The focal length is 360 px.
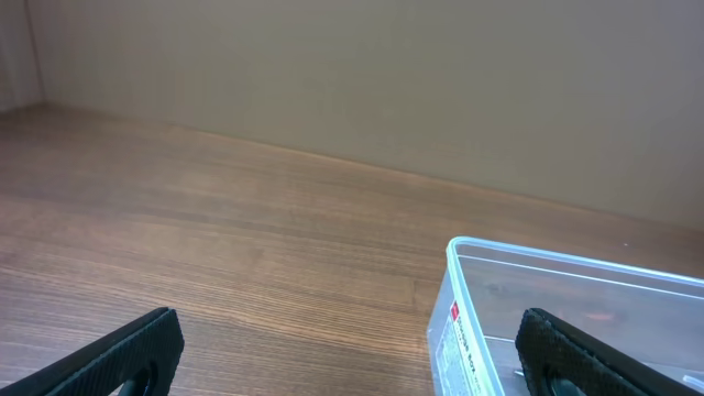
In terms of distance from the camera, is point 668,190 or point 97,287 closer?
point 97,287

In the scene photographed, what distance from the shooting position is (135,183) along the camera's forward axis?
17.40 inches

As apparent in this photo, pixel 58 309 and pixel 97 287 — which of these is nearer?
pixel 58 309

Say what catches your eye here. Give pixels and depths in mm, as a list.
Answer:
- plain wall [384,76]: 554 mm

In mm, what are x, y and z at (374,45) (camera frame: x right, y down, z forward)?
(32, -230, 532)

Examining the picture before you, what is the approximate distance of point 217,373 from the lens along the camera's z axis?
255 millimetres

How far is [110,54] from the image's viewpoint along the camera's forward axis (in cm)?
55.7

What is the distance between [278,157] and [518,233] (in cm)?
38.4

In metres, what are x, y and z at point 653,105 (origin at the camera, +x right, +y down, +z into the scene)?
(0.473, -0.149, 0.554)

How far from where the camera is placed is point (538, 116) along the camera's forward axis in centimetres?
57.2

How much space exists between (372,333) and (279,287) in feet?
0.316

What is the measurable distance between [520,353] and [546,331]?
1.6cm

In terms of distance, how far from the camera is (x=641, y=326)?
324 millimetres

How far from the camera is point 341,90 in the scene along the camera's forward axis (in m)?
0.568

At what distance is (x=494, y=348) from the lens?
1.061 feet

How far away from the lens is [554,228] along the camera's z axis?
0.553 m

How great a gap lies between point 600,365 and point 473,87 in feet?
1.804

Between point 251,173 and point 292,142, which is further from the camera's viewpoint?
point 292,142
